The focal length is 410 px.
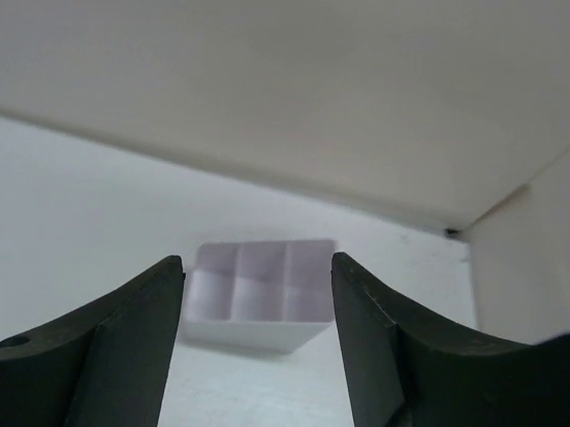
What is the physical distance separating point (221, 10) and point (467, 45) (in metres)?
0.25

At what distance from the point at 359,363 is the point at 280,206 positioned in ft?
1.67

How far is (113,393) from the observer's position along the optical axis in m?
0.08

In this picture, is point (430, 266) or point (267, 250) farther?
point (430, 266)

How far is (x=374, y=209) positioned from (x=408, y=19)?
1.061ft

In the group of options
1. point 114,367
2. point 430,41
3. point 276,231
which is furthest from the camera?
point 276,231

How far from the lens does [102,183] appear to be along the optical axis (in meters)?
0.55

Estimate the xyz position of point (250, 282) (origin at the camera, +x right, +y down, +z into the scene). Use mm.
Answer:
(-40, 79, 473)

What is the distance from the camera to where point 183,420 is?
1.417 feet

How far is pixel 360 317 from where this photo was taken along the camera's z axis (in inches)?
3.99

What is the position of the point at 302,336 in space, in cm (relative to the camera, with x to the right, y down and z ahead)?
(1.8, 13.1, 43.4)

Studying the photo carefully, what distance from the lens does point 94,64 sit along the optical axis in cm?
48.5

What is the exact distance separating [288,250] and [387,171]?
0.714 feet

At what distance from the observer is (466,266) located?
0.64 metres

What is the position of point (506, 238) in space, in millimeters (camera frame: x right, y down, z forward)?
(315, 36, 587)

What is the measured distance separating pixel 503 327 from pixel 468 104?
0.980ft

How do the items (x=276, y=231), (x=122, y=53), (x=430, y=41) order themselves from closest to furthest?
(x=430, y=41) → (x=122, y=53) → (x=276, y=231)

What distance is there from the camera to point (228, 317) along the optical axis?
431 millimetres

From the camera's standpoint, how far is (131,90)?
1.685ft

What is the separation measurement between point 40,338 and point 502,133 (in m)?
0.54

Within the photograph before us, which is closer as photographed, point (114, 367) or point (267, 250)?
point (114, 367)

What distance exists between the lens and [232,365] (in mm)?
475

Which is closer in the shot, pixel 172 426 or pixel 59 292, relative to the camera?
pixel 172 426
